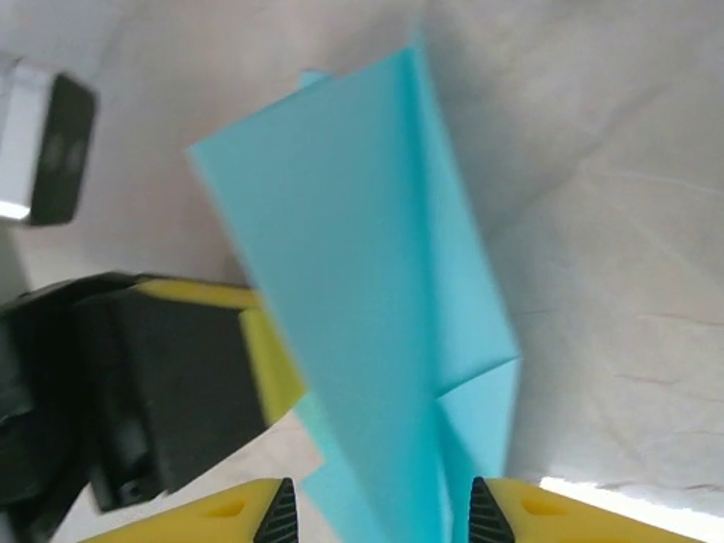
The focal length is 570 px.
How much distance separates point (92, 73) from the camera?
10.28 inches

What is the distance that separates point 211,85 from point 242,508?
176 mm

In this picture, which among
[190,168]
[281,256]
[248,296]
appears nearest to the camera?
[281,256]

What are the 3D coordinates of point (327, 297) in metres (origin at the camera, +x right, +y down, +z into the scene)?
(-0.008, 0.006, 0.138)

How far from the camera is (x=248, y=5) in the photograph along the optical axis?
199 mm

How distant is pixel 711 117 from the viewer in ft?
0.405

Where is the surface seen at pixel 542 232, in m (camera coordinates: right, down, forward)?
(0.047, -0.010, 0.149)

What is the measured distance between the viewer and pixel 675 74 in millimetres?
127

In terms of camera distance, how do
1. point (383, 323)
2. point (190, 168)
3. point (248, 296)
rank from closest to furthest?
point (383, 323) < point (248, 296) < point (190, 168)

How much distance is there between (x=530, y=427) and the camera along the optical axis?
0.520 ft

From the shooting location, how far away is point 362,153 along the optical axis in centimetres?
14.6

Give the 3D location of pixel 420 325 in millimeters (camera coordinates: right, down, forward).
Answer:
(16, 15, 159)

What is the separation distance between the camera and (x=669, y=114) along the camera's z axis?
0.128m

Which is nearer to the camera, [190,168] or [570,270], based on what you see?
[570,270]

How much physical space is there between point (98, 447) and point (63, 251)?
0.173 meters

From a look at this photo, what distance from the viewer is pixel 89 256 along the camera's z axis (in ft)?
0.938

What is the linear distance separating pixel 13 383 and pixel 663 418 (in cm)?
15.5

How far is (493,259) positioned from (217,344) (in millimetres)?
80

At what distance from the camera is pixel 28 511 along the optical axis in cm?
13.7

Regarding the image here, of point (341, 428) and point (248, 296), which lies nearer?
point (341, 428)

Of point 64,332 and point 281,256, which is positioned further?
point 64,332

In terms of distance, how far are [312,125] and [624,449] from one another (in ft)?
0.370

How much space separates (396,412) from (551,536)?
0.084 m
